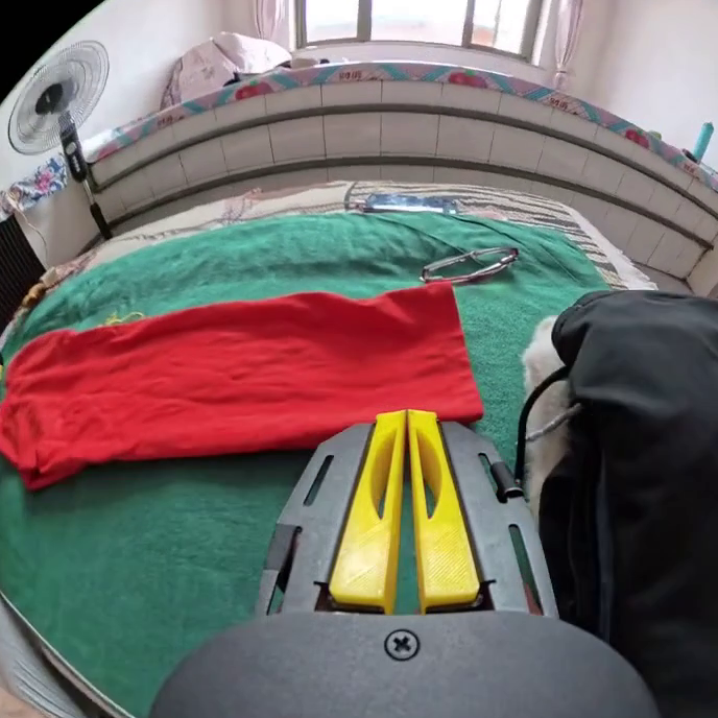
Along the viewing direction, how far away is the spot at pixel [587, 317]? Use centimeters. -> roughly 14.1 cm
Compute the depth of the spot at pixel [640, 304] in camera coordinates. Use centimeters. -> roughly 12.3 cm
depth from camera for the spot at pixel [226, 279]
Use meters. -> roughly 0.438 m
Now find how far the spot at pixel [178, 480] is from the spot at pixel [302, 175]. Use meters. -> roughly 1.285 m
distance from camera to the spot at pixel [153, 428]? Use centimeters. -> roughly 27.4 cm
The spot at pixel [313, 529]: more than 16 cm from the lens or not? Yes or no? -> no
